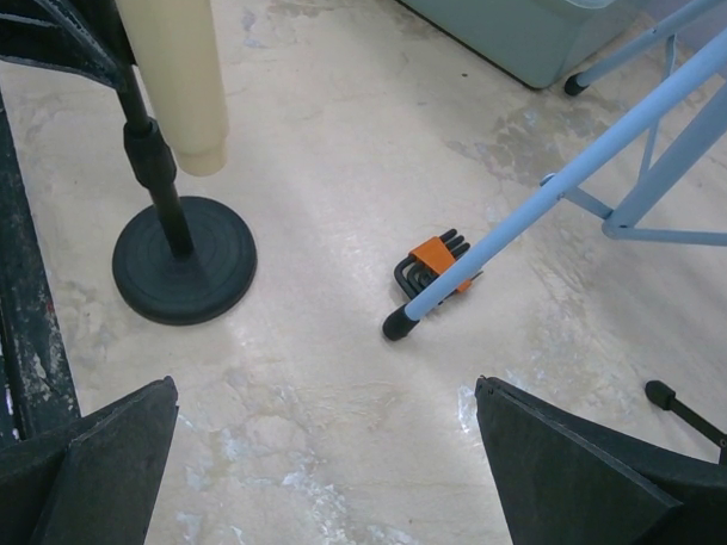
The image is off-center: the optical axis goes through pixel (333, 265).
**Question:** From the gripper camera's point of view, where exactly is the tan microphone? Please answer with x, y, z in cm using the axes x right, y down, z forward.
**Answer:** [-6.3, -9.6, 19.1]

